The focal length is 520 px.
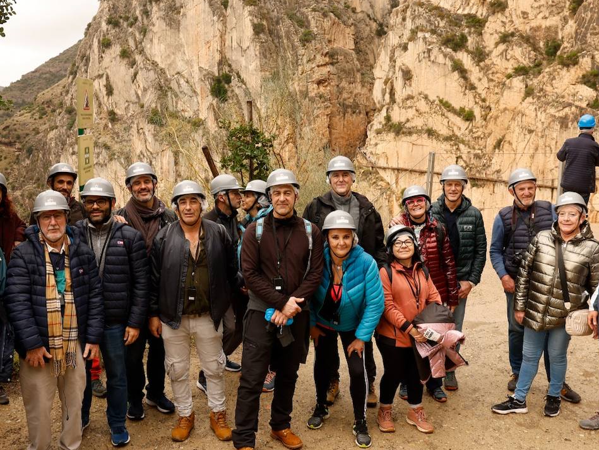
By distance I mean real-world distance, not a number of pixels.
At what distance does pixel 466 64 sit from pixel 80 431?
3137cm

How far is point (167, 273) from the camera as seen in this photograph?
4.16m

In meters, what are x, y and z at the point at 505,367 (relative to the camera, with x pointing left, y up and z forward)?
(-2.39, -1.66, 6.13)

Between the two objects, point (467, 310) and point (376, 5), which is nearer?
point (467, 310)

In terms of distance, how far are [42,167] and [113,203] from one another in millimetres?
77049

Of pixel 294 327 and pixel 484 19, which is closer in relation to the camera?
pixel 294 327

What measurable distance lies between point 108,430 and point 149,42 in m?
65.6

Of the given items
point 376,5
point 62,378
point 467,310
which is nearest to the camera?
point 62,378

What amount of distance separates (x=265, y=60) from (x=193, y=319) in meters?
53.0

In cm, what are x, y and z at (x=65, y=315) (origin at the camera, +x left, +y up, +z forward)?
(172, -66, 368)

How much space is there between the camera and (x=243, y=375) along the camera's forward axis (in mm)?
4066

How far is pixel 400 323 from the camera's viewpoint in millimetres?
4322

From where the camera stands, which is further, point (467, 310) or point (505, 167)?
point (505, 167)

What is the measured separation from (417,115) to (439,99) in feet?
5.19

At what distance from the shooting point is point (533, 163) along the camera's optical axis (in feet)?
87.3

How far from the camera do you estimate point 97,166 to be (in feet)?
210

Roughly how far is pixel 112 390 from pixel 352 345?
6.59ft

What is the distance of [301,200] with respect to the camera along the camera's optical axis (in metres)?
11.9

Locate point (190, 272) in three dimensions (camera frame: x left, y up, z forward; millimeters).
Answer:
(898, -391, 4181)

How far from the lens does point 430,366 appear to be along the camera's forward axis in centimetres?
442

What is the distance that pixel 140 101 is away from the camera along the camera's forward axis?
209 feet

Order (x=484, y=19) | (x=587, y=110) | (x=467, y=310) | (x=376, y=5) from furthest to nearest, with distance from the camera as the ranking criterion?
(x=376, y=5) > (x=484, y=19) > (x=587, y=110) > (x=467, y=310)

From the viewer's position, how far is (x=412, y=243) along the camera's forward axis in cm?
442
